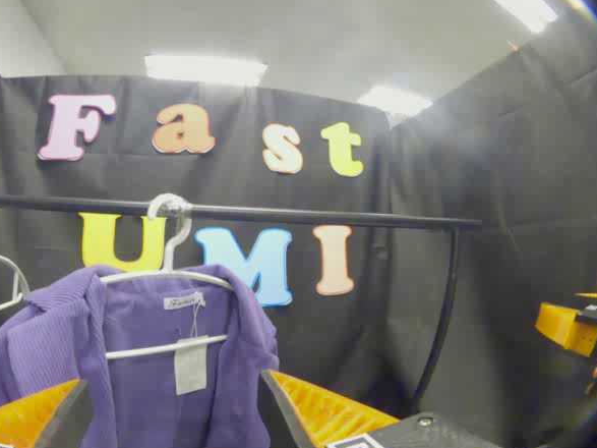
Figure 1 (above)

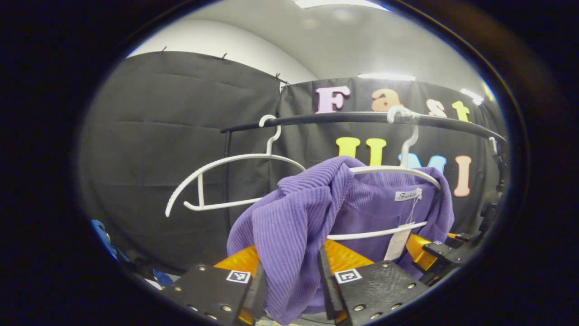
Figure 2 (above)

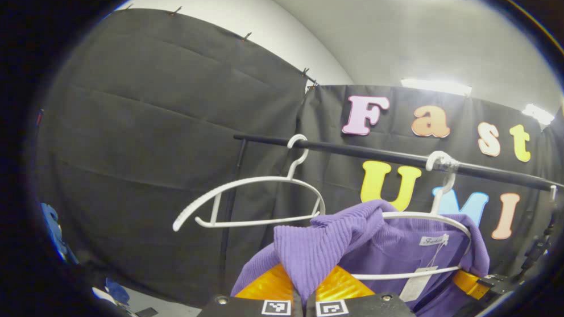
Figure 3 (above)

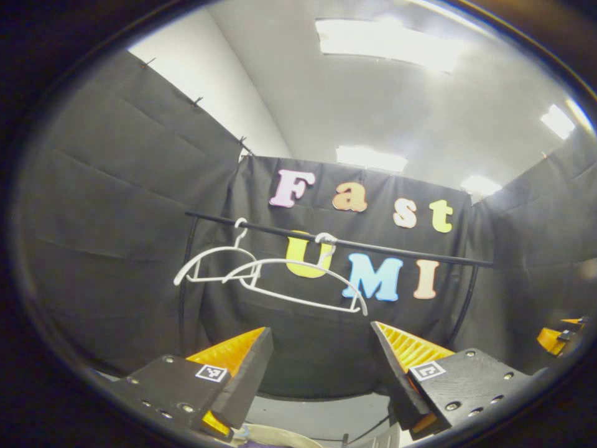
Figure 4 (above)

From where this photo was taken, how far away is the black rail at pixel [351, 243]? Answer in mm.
469 millimetres.
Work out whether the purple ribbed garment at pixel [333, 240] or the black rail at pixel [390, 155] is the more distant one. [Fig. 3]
It would be the black rail.
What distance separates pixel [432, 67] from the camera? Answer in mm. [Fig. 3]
Roughly 1646 millimetres.
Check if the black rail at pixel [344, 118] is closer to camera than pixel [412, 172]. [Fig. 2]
No.
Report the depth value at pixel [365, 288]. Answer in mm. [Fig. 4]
It's 1133 millimetres away.
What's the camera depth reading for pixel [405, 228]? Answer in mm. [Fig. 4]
It's roughly 1247 millimetres from the lens.
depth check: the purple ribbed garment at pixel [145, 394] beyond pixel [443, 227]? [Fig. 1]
No.
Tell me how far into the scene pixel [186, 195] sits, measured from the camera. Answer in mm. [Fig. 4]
The depth is 1105 millimetres.
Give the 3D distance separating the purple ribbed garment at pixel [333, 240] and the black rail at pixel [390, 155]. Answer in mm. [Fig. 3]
~179 millimetres
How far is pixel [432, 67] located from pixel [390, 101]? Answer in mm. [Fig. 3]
1964 millimetres or so.
